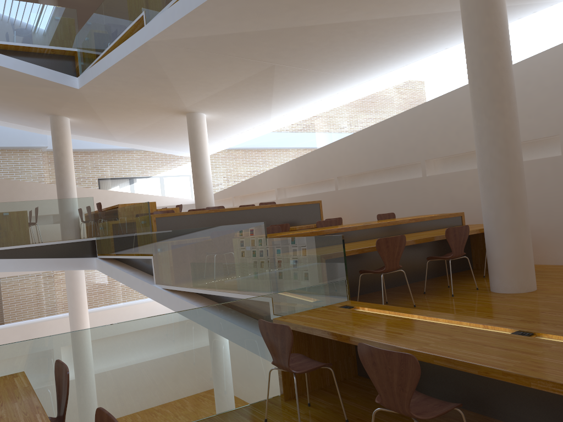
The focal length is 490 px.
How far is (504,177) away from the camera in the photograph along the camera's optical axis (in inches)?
187

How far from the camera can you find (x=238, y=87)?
8895 millimetres

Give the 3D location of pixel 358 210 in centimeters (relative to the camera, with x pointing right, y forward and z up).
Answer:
(145, 924, 1)

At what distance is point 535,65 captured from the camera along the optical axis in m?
6.26

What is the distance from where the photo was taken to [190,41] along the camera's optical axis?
263 inches

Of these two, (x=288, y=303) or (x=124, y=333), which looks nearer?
(x=124, y=333)

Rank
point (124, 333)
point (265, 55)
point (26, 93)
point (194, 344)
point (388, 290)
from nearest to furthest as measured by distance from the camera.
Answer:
point (124, 333)
point (194, 344)
point (388, 290)
point (265, 55)
point (26, 93)

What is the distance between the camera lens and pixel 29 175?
1285cm

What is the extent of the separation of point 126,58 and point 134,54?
269mm

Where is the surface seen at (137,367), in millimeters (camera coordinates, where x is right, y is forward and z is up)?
(-943, 3199, -1026)

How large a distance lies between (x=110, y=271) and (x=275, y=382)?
18.7ft

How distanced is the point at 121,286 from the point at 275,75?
28.0 ft

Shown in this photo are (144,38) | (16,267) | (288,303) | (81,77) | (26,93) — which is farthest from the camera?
(26,93)

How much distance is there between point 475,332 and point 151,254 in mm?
5542

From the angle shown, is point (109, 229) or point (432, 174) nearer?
point (432, 174)

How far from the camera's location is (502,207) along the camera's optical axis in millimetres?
4770

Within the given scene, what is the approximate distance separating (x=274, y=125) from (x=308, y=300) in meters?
8.24

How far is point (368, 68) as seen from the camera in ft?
26.5

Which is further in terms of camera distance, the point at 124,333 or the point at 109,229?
the point at 109,229

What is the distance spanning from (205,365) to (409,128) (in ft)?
19.2

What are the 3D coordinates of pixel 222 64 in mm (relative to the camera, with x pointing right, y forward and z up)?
(-919, 7656, 2301)

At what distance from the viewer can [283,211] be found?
848cm

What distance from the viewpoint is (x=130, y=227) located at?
305 inches
